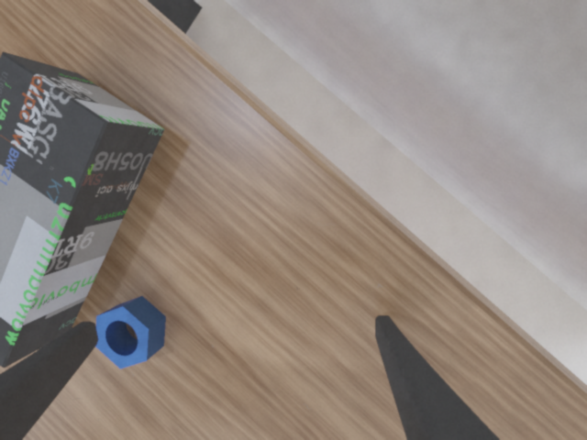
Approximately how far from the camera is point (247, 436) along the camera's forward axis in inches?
6.69

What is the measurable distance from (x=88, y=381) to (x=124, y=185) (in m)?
0.107

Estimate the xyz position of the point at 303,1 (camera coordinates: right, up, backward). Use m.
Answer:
(0.006, 0.143, -0.244)

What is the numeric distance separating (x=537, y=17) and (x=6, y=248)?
0.181m

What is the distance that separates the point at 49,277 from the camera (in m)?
0.144

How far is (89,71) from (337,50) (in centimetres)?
21.4

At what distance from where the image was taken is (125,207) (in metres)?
0.163

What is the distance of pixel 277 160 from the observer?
0.482 ft

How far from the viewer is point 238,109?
0.147 metres

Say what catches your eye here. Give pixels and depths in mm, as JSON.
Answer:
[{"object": "nut", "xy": [120, 336], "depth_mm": 171}, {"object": "box", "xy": [60, 194], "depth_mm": 132}]

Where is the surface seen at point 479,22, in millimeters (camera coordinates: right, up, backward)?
(50, 53, -99)

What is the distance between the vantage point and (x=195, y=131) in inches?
6.02

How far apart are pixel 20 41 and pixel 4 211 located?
0.270ft

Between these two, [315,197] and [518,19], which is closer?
[518,19]

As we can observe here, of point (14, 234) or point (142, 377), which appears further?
point (142, 377)

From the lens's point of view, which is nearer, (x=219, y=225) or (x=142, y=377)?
(x=219, y=225)

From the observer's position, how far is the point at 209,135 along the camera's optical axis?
15.2 cm

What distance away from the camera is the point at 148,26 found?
151mm
